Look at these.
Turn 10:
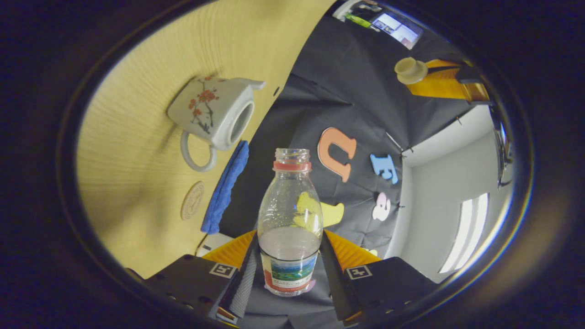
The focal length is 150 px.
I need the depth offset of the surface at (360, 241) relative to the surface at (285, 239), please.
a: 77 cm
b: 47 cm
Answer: a
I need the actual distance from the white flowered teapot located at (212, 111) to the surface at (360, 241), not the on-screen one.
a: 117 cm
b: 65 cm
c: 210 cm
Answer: a
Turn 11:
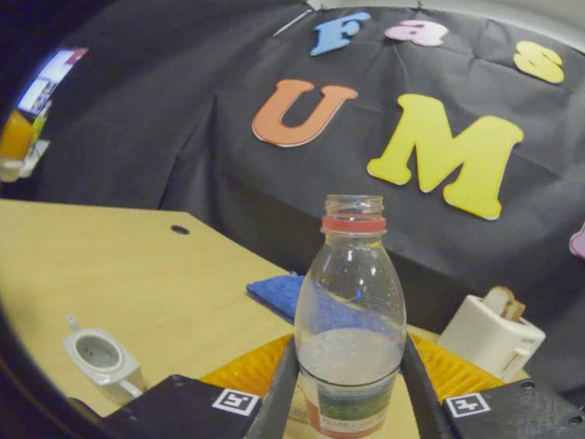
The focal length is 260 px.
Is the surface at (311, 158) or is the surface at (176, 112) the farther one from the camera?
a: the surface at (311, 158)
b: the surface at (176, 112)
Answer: b
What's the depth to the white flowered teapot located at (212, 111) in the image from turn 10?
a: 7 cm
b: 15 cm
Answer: a
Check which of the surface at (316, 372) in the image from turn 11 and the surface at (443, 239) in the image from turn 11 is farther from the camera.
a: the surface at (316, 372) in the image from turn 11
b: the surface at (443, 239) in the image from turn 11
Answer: b
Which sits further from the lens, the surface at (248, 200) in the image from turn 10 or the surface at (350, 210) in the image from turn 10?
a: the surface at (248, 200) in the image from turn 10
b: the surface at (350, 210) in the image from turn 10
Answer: b
